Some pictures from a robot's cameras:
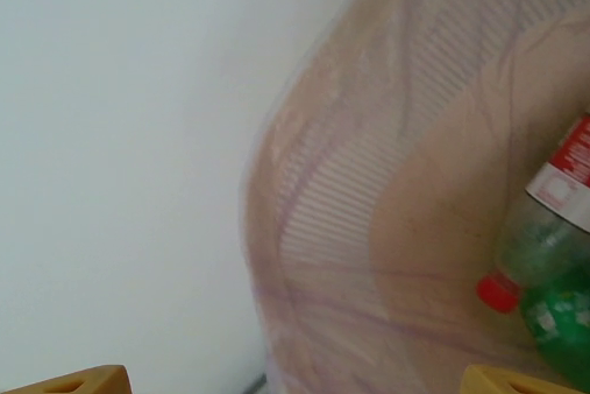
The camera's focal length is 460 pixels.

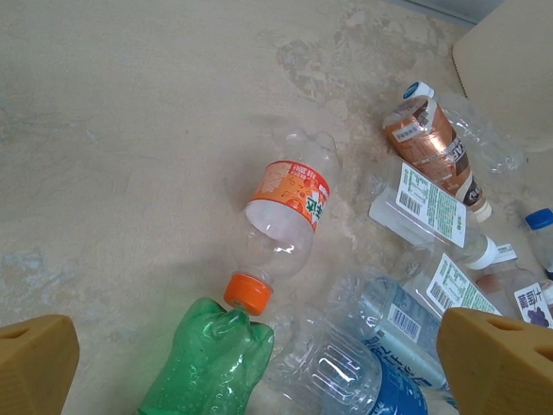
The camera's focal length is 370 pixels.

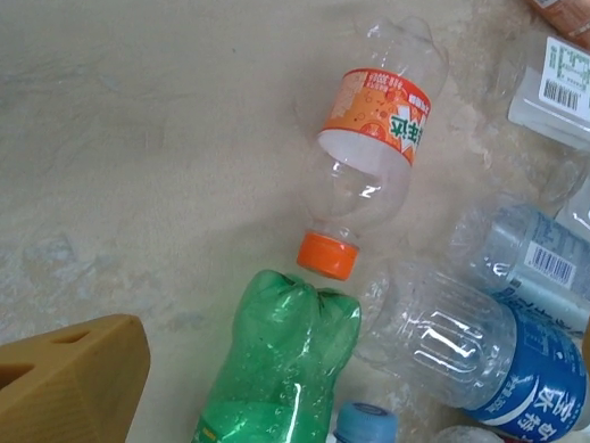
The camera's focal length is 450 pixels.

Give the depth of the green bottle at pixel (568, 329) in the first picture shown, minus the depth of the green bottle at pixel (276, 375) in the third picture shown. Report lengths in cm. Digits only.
14.6

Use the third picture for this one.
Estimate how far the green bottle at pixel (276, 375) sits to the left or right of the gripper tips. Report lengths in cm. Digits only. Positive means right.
-3.7

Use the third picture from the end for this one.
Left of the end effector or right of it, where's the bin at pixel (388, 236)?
right

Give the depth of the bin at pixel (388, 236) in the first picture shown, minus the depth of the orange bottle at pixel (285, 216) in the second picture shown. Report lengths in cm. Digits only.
8.0

